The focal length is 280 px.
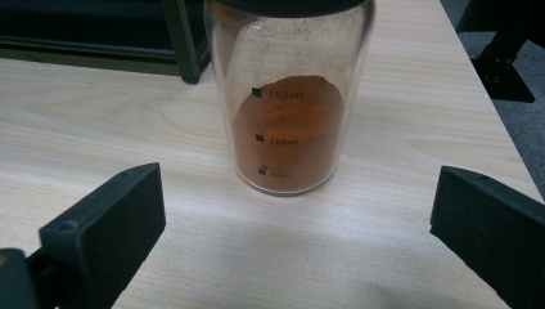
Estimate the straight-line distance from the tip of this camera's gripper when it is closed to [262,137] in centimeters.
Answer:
3.0

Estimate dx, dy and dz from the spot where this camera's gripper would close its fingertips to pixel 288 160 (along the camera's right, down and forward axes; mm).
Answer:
(0, -3, 32)

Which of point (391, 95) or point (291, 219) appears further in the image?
point (391, 95)

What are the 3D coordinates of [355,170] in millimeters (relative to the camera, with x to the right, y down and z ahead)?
(54, 11, 181)

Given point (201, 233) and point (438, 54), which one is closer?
point (201, 233)

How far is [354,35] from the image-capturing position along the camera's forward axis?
10.6 centimetres

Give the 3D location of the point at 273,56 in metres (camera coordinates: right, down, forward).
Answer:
(0.000, -0.037, 0.105)

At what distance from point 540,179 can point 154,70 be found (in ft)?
4.369

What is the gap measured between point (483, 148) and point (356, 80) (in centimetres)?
12.9

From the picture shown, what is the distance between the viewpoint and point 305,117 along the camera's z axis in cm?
12.4

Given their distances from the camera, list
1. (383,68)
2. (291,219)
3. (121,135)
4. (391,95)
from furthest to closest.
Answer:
(383,68), (391,95), (121,135), (291,219)

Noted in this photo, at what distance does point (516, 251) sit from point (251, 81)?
0.099 metres

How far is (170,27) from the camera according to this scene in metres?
0.213

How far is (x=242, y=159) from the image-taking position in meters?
0.157

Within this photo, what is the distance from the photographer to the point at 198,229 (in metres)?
0.154

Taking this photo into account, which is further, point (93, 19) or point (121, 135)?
point (93, 19)

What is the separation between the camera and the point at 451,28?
31.4cm

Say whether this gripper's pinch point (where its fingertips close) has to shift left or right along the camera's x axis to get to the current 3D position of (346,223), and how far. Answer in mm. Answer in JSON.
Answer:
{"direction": "right", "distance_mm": 33}

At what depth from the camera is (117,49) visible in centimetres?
24.5

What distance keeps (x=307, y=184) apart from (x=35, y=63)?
299mm

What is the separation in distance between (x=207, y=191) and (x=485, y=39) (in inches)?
83.44

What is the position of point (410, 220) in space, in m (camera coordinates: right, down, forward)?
(0.078, 0.037, 0.157)

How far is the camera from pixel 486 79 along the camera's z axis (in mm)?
1393

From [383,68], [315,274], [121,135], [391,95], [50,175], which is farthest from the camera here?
[383,68]

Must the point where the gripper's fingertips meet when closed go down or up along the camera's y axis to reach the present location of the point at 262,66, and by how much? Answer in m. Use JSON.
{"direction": "up", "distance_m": 0.041}

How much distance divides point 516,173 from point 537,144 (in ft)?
4.334

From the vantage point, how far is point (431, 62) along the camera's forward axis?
267 millimetres
